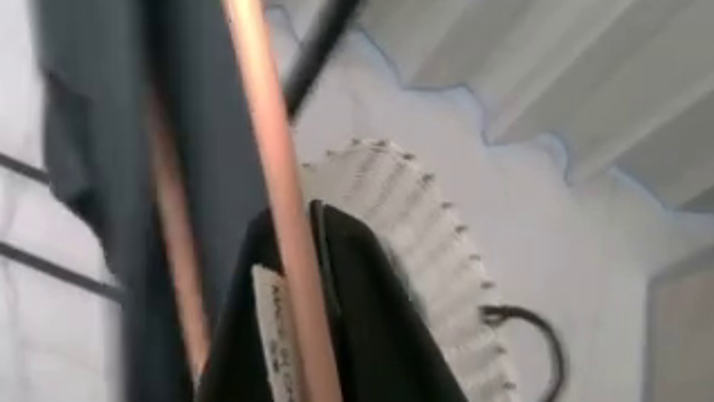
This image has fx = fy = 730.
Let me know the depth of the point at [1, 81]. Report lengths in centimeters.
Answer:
Roughly 118.8cm
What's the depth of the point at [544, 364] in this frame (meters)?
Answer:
Roughly 1.389m
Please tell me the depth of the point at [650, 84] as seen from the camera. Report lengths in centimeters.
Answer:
Roughly 142.1cm
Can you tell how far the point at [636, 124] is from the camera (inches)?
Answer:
Roughly 59.4in
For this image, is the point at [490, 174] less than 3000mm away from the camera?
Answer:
Yes
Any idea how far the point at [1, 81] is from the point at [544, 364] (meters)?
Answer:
Roughly 1.098m
